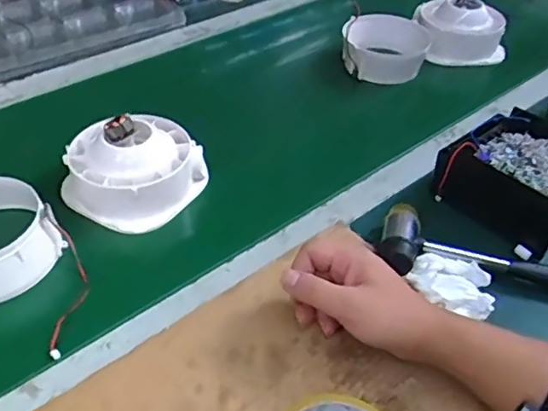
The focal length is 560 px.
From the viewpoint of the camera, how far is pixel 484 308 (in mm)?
477

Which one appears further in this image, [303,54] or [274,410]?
[303,54]

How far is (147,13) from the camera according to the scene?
91.8cm

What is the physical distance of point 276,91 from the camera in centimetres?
121.6

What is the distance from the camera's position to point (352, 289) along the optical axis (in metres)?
0.419

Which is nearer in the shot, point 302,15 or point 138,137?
point 138,137

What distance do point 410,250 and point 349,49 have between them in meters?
0.381

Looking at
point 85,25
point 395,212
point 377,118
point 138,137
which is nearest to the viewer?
point 395,212

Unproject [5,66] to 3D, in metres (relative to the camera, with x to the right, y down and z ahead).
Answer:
(-0.375, -0.193, 0.779)

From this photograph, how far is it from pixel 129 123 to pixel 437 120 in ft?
1.991

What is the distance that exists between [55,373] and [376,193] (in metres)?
0.368

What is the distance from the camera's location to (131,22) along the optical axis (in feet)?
2.950

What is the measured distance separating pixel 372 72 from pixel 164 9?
37.5 cm

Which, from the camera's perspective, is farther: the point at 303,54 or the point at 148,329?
the point at 303,54

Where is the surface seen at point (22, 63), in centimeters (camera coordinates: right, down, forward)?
(-35.7, -20.2, 79.2)

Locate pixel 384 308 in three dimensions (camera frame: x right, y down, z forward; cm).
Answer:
(8.2, 7.6, 41.2)

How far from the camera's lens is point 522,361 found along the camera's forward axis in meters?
0.395

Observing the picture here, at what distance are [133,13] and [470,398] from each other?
0.775m

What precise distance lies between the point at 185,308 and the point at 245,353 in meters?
0.073

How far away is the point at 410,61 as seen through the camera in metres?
0.784

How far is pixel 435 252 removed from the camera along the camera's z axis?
52.9cm

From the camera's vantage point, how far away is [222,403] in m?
0.423

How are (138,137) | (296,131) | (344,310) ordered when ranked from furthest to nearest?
1. (296,131)
2. (138,137)
3. (344,310)
